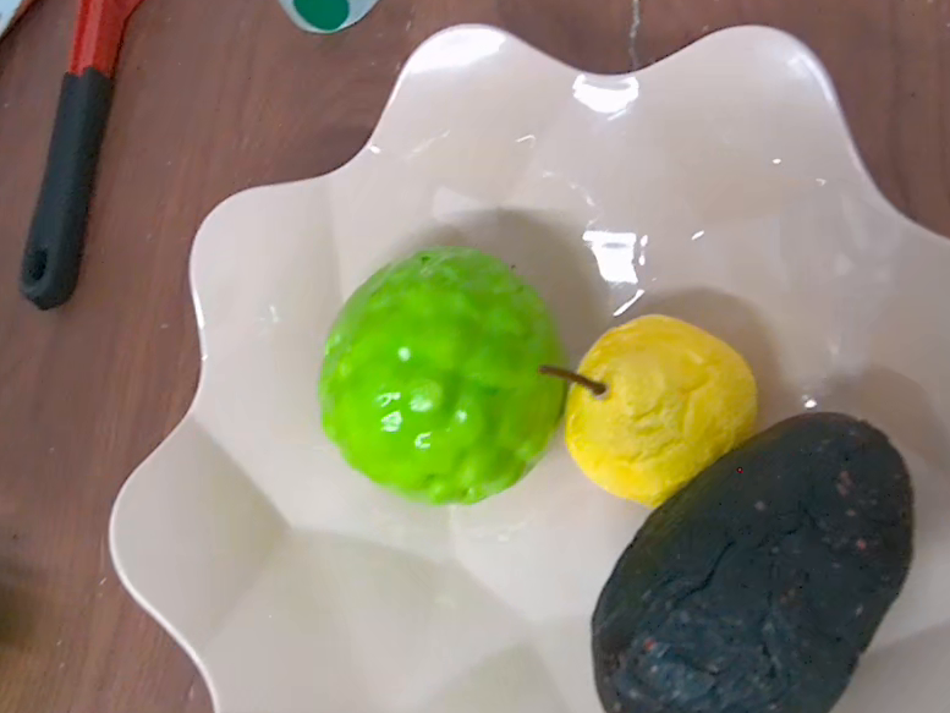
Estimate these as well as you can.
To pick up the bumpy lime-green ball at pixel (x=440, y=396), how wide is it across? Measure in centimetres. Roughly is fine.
Around 7 centimeters across.

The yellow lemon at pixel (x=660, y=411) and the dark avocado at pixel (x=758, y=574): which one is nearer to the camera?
The dark avocado is closest.

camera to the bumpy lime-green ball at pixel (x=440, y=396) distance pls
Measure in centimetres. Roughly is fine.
I'd estimate 22 centimeters.

